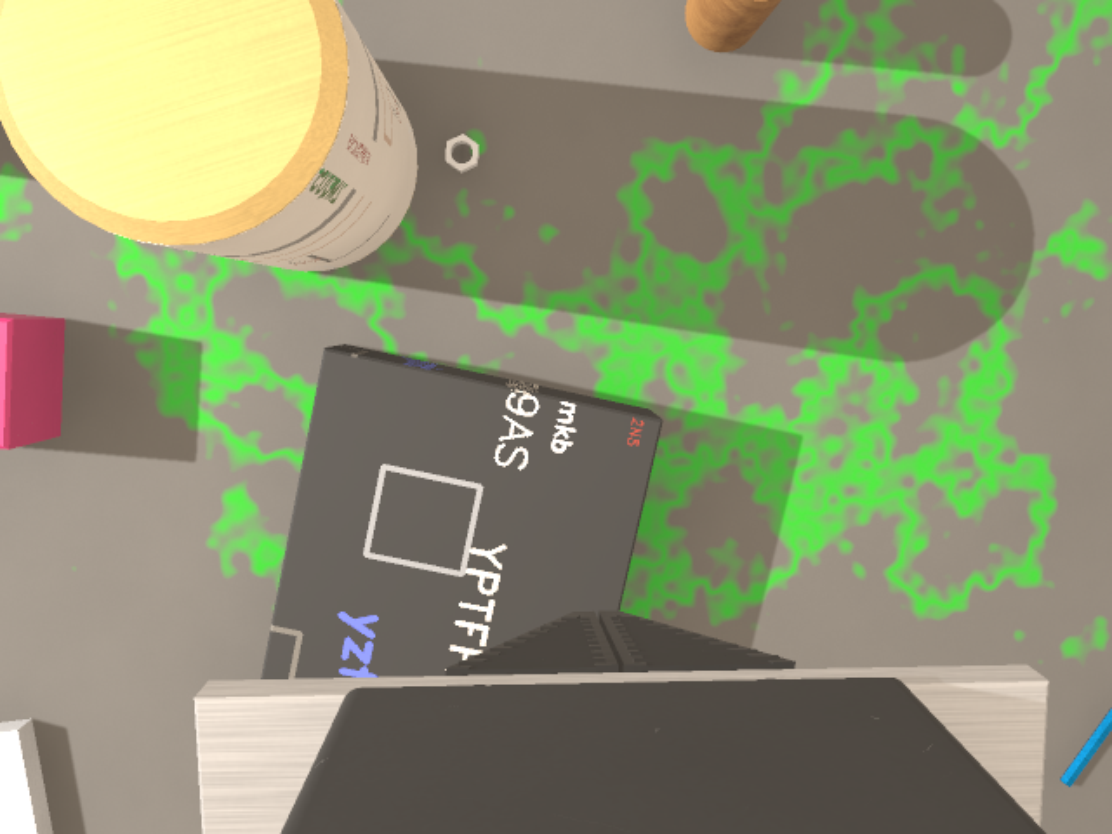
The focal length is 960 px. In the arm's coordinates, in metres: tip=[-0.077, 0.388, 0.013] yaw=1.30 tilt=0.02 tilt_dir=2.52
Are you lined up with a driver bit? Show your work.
Driver bit: at (1088, 749)
Spot straight below the gripper: (569, 502)
Offset right in the image ≈ 0.174 m
Offset up in the image ≈ -0.093 m
Image right, in the arm's axes = (cos(yaw), sin(yaw)) = (cos(1.30), sin(1.30)) = (0.267, 0.964)
Image up, in the arm's axes = (-sin(yaw), cos(yaw)) = (-0.964, 0.267)
Move = offset right × image right + offset up × image up = 0.174 × (0.267, 0.964) + (-0.093) × (-0.964, 0.267) = (0.136, 0.143) m
New position = tip + move = (-0.077, 0.388) + (0.136, 0.143) = (0.059, 0.531) m
Length of the move = √(0.136² + 0.143²) = 0.197 m
Lined up (within 0.02 m)? 0.197 ≥ 0.02, so no
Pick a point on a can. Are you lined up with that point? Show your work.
Can: at (211, 124)
Spot straight below the gripper: (569, 502)
Offset right in the image ≈ -0.068 m
Offset up in the image ≈ 0.089 m
Image right, in the arm's axes = (cos(yaw), sin(yaw)) = (cos(1.30), sin(1.30)) = (0.267, 0.964)
Image up, in the arm's axes = (-sin(yaw), cos(yaw)) = (-0.964, 0.267)
Move = offset right × image right + offset up × image up = -0.068 × (0.267, 0.964) + 0.089 × (-0.964, 0.267) = (-0.104, -0.042) m
New position = tip + move = (-0.077, 0.388) + (-0.104, -0.042) = (-0.181, 0.346) m
Length of the move = √((-0.104)² + (-0.042)²) = 0.112 m
Lined up (within 0.02 m)? 0.112 ≥ 0.02, so no
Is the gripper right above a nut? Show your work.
Nut: at (456, 143)
Spot straight below the gripper: (569, 502)
Offset right in the image ≈ -0.032 m
Offset up in the image ≈ 0.105 m
Image right, in the arm's axes = (cos(yaw), sin(yaw)) = (cos(1.30), sin(1.30)) = (0.267, 0.964)
Image up, in the arm's axes = (-sin(yaw), cos(yaw)) = (-0.964, 0.267)
Move = offset right × image right + offset up × image up = -0.032 × (0.267, 0.964) + 0.105 × (-0.964, 0.267) = (-0.110, -0.003) m
New position = tip + move = (-0.077, 0.388) + (-0.110, -0.003) = (-0.187, 0.385) m
Length of the move = √((-0.110)² + (-0.003)²) = 0.110 m
Lined up (within 0.02 m)? 0.110 ≥ 0.02, so no
